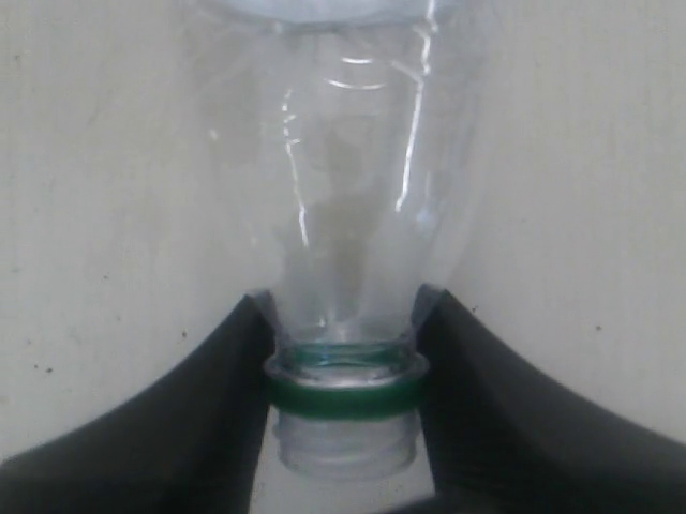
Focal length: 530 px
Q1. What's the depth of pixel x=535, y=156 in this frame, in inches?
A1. Approximately 5.3 inches.

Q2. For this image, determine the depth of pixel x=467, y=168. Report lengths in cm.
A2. Approximately 13.5 centimeters.

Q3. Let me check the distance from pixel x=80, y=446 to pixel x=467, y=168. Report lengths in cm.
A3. Approximately 10.4 centimeters.

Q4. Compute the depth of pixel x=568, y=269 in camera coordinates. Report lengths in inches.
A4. Approximately 5.2 inches.

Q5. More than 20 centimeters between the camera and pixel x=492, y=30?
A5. No.

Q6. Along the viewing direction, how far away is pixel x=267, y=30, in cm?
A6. Approximately 14.0 centimeters.

